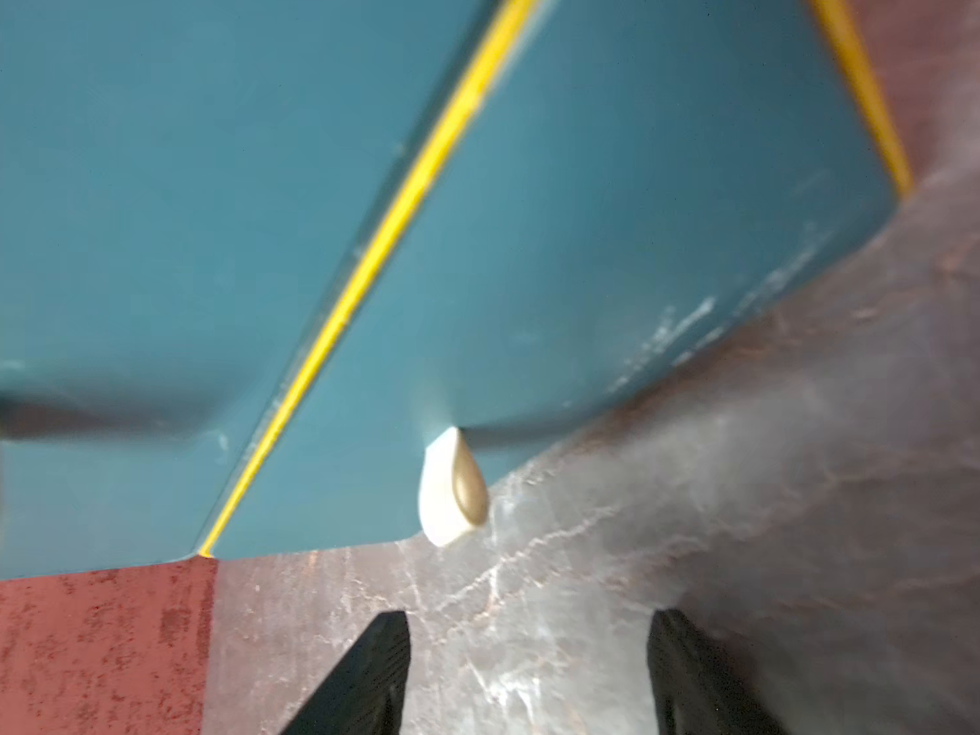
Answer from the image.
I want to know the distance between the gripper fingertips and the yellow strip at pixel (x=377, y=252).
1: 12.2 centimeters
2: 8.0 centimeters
2
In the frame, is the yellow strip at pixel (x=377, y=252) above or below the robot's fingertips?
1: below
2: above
2
